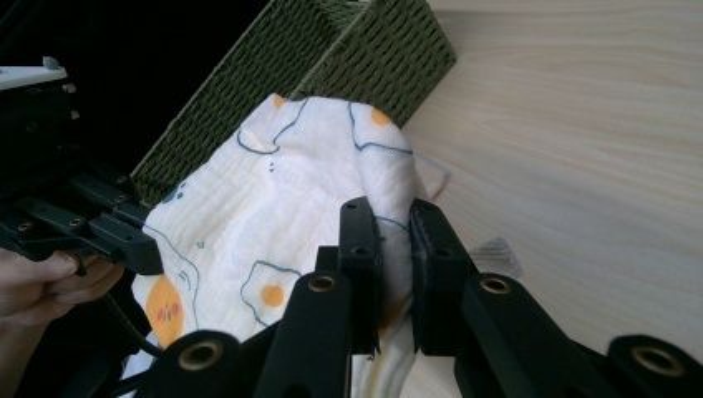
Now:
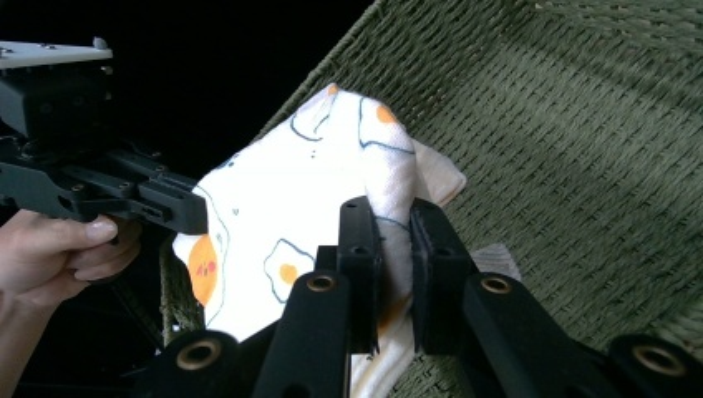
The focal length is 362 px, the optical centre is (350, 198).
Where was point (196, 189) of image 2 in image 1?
moved
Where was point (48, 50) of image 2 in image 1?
moved
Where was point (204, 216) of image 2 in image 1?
moved
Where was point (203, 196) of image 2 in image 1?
moved
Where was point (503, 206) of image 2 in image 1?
hidden
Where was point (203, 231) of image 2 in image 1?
moved
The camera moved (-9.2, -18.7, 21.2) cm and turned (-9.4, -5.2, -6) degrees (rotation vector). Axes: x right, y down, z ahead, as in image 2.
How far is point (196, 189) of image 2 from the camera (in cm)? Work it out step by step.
Match in image 1: it moved, so can't triangulate
Depth by eye ≈ 19.3 cm
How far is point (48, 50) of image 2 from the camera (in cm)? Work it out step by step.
Match in image 1: it moved, so can't triangulate
Depth by eye ≈ 20.0 cm
